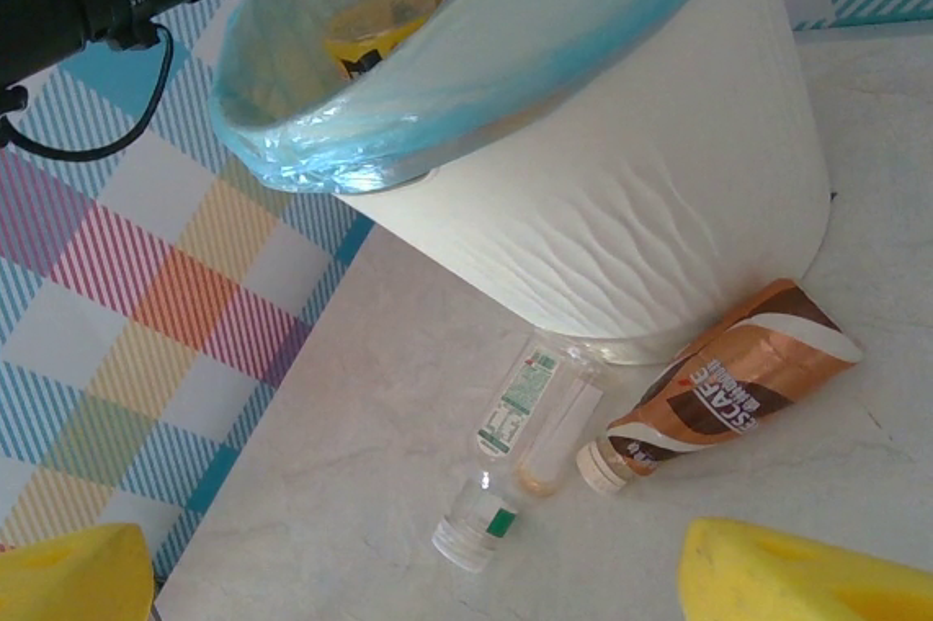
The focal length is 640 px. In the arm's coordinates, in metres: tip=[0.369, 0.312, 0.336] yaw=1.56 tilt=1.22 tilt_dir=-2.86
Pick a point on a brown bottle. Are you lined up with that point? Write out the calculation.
Brown bottle: at (729, 383)
Spot straight below the gripper: below the image
Offset right in the image ≈ 0.011 m
Offset up in the image ≈ 0.149 m
Image right, in the arm's axes = (cos(yaw), sin(yaw)) = (cos(1.56), sin(1.56)) = (0.011, 1.000)
Image up, in the arm's axes = (-sin(yaw), cos(yaw)) = (-1.000, 0.011)
Move = offset right * image right + offset up * image up = 0.011 * (0.011, 1.000) + 0.149 * (-1.000, 0.011) = (-0.149, 0.013) m
Goal = tip + move = (0.369, 0.312) + (-0.149, 0.013) = (0.220, 0.325) m
Length of the move = sqrt((-0.149)^2 + 0.013^2) = 0.150 m
Lined up (within 0.02 m)? 0.150 >= 0.02, so no
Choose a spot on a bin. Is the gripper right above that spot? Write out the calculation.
Bin: at (623, 196)
Spot straight below the gripper: below the image
Offset right in the image ≈ 0.014 m
Offset up in the image ≈ 0.186 m
Image right, in the arm's axes = (cos(yaw), sin(yaw)) = (cos(1.56), sin(1.56)) = (0.011, 1.000)
Image up, in the arm's axes = (-sin(yaw), cos(yaw)) = (-1.000, 0.011)
Move = offset right * image right + offset up * image up = 0.014 * (0.011, 1.000) + 0.186 * (-1.000, 0.011) = (-0.186, 0.016) m
Goal = tip + move = (0.369, 0.312) + (-0.186, 0.016) = (0.183, 0.328) m
Length of the move = sqrt((-0.186)^2 + 0.016^2) = 0.187 m
Lined up (within 0.02 m)? 0.187 >= 0.02, so no
